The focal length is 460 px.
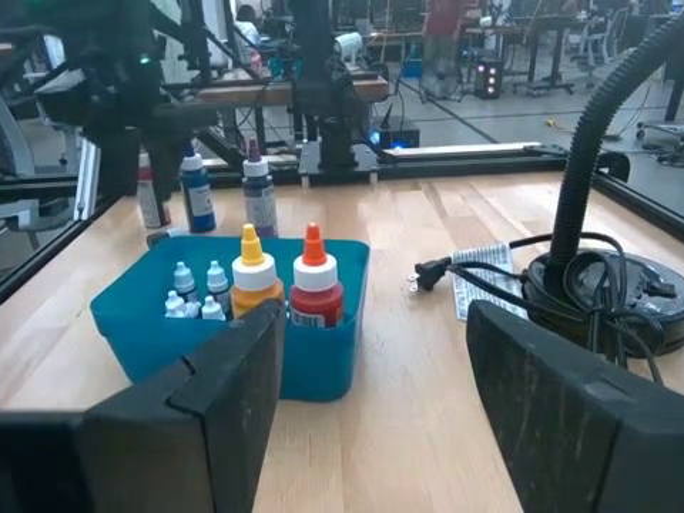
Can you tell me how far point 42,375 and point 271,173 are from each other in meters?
0.47

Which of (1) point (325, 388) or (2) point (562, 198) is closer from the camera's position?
(1) point (325, 388)

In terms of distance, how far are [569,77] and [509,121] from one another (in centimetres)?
96.8

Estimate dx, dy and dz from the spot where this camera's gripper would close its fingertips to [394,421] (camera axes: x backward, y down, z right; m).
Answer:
(-0.187, 0.086, 0.025)

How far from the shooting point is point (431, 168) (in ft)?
2.45

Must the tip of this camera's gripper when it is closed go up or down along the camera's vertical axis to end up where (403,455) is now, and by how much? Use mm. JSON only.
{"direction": "down", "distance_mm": 98}

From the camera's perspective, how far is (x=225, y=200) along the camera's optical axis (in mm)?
692

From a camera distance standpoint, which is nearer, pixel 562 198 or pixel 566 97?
pixel 562 198

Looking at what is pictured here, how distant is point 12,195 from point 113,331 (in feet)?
1.92

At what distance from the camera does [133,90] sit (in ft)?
1.35

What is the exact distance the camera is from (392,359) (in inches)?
13.78

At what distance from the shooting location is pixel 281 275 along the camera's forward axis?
378mm

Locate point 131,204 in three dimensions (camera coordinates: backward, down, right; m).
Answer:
(-0.699, -0.079, -0.320)

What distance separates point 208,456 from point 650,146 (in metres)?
4.39

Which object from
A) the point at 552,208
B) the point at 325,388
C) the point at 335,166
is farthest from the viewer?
the point at 335,166

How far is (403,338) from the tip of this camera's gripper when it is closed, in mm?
271

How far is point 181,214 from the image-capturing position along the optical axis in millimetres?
647

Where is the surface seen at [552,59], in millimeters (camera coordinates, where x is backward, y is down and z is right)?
(-4010, -1701, 1809)

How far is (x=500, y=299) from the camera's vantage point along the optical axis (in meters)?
0.40

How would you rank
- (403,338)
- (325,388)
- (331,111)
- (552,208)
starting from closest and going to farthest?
1. (325,388)
2. (403,338)
3. (552,208)
4. (331,111)

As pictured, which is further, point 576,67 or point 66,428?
point 576,67

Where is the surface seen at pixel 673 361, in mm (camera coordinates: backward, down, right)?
(-337, 76, 240)

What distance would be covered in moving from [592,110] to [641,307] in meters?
0.15

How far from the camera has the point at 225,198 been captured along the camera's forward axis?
27.50 inches

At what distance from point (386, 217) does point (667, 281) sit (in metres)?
0.32

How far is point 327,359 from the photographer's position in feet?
0.91

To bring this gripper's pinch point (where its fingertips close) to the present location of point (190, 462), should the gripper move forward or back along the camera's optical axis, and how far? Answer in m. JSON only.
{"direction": "back", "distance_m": 0.054}
